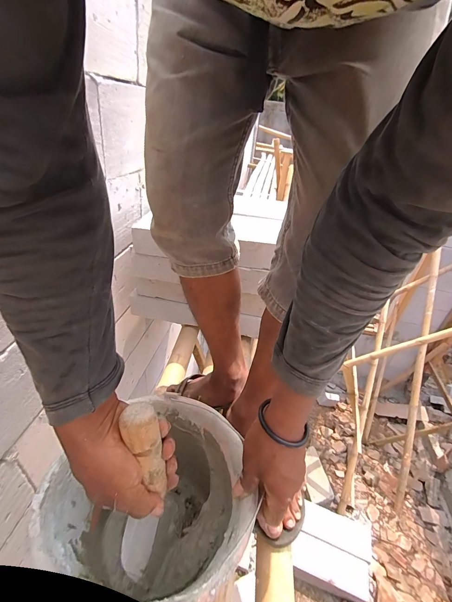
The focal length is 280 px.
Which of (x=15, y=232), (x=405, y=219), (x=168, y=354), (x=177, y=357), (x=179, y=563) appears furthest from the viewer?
(x=168, y=354)

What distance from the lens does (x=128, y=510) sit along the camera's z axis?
0.253 meters

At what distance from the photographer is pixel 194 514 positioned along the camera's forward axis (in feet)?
1.482

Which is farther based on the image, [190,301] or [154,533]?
[190,301]

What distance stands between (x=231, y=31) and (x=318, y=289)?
0.332 m

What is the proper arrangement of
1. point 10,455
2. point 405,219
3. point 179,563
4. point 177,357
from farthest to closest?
1. point 177,357
2. point 10,455
3. point 179,563
4. point 405,219

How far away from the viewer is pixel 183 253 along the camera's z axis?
457 mm

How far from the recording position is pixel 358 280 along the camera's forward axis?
0.244 metres

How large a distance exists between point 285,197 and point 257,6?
249.2 cm

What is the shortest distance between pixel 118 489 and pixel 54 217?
225mm

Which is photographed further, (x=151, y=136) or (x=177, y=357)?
(x=177, y=357)

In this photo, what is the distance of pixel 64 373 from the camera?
22.5 cm

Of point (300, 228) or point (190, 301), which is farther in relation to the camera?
point (190, 301)

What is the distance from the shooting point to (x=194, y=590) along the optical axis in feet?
0.850

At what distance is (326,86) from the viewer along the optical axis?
320 millimetres

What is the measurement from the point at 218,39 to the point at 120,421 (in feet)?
1.449

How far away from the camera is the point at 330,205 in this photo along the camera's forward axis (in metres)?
0.266

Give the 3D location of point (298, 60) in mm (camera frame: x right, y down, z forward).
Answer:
(86, -286, 338)

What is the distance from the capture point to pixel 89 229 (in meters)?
0.222

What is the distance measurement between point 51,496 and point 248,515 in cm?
23.4

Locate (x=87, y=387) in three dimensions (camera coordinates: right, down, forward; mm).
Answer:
(-115, 71, 235)

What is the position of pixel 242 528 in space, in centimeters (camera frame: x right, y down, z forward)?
(1.7, 24.3, 30.3)

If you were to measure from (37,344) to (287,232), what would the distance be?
0.327 metres
